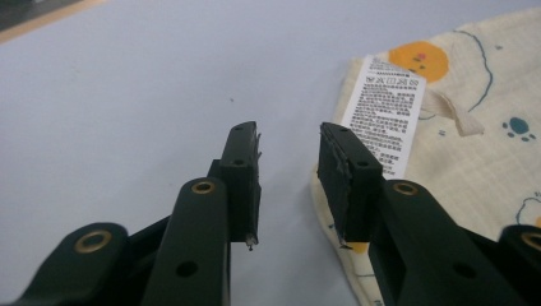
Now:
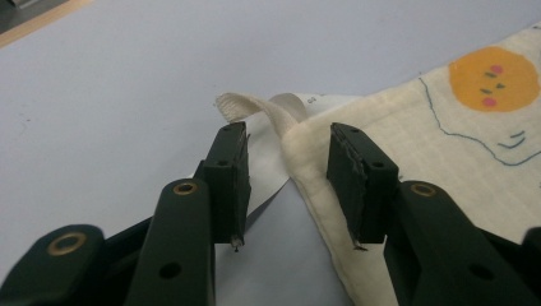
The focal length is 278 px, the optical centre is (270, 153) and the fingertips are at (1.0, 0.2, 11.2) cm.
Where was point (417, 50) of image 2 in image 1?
[369, 40]
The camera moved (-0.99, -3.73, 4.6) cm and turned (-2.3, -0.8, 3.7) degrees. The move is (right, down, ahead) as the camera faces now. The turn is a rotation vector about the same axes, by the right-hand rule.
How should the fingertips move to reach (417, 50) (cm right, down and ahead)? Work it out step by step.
Match in image 1: (369, 40)
Lens distortion: small
With the camera's turn undone = (369, 40) rotated by (2.3, 0.8, -3.7) degrees = (367, 20)
Parallax in x = 367 − 417 = -50 px
Pixels from centre = 367 − 270 = 97 px
Depth = (focal length × move right − pixels from centre × move ahead) / parallax = (278 × (-0.99) − 97 × 4.6) / (-50) = (-275.22 − 446.2) / (-50) = -721.42 / (-50) = 14.4 cm
Right of the camera = (x − centre x) × depth / focal length = (417 − 270) × 14.4 / 278 = 7.6 cm
Down from the camera = (y − centre y) × depth / focal length = (50 − 153) × 14.4 / 278 = -5.3 cm
From the fingertips = (right, down, depth) − fingertips = (7.6, -5.3, 14.4) − (1.0, 0.2, 11.2) = (6.6, -5.5, 3.2) cm
Would closing now pinch that exact spot? no
